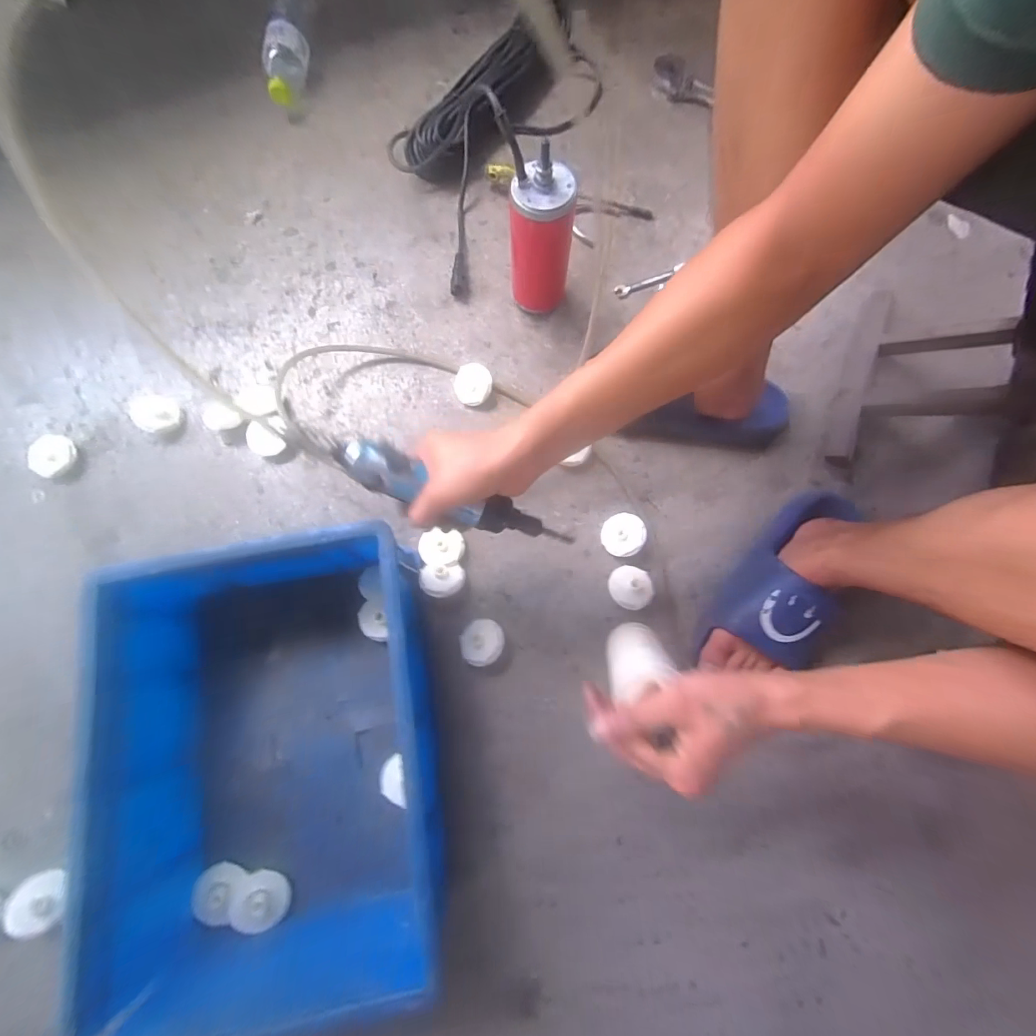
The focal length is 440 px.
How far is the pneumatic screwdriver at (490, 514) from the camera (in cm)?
39.9
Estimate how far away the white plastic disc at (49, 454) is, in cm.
59.6
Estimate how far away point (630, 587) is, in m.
0.538
